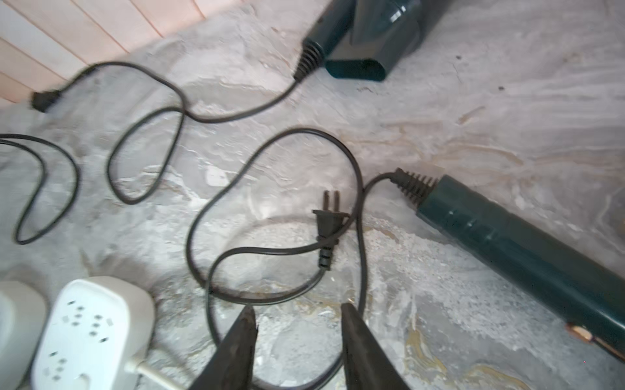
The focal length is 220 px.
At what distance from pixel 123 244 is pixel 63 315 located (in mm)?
71

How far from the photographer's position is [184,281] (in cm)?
21.5

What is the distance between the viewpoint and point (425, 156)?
7.14 inches

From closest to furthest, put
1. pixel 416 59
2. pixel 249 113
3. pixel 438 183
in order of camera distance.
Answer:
1. pixel 438 183
2. pixel 416 59
3. pixel 249 113

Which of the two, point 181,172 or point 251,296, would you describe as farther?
point 181,172

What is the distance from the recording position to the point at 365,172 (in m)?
0.192

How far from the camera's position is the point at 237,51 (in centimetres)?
26.9

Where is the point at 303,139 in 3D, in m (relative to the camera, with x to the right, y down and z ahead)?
(0.004, -0.049, 0.216)

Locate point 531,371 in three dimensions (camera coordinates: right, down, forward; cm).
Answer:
(14.5, 10.5, 13.6)

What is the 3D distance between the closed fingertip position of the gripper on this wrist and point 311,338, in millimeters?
98

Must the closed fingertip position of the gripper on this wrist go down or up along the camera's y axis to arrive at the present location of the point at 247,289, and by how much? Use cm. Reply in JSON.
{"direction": "down", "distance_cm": 3.1}

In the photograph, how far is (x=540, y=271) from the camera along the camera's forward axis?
0.397ft

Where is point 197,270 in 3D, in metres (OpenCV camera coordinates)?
(-0.100, 0.071, 0.214)

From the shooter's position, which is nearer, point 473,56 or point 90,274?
point 473,56

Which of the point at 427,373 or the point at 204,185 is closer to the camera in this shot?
the point at 427,373

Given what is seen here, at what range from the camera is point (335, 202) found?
0.628ft

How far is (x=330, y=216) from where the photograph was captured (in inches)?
6.90

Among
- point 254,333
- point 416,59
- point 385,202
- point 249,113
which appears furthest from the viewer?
point 249,113

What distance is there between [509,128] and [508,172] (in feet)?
0.111

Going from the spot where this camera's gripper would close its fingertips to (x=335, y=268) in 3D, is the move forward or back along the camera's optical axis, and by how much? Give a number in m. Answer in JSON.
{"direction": "forward", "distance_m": 0.086}

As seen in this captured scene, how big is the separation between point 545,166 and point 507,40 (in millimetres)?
106

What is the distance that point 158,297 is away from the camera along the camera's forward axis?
21.9cm

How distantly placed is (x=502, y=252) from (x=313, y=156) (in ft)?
0.488

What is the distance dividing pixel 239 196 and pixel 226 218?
0.024 meters

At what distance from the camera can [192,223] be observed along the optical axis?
22.6 cm

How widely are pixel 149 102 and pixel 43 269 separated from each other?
0.236 m

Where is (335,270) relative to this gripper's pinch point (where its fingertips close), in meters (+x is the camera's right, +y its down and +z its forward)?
(0.029, 0.010, 0.085)
